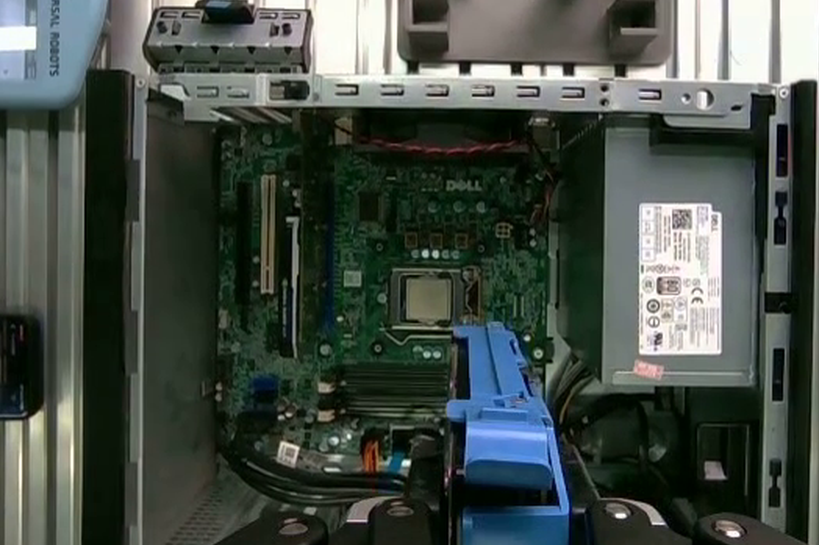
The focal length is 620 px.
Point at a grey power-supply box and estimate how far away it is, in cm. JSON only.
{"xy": [671, 264], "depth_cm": 31.4}
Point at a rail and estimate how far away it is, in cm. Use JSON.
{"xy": [502, 458], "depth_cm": 11.7}
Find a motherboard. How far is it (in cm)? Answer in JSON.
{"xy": [414, 264], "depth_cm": 45.2}
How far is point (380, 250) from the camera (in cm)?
45.4
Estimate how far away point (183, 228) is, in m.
0.394
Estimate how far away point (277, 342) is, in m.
0.452
